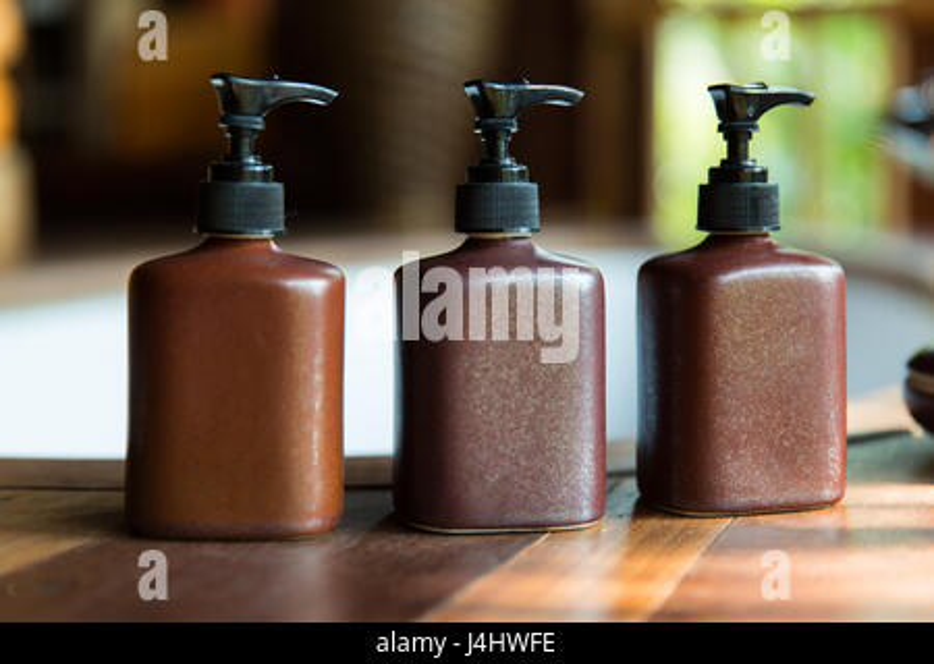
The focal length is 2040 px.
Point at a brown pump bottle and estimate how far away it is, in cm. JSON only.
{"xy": [235, 357], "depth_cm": 72.2}
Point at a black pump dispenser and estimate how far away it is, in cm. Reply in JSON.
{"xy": [241, 164], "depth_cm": 73.1}
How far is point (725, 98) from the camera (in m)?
0.761
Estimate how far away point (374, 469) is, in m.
0.861
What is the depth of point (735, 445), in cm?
76.4
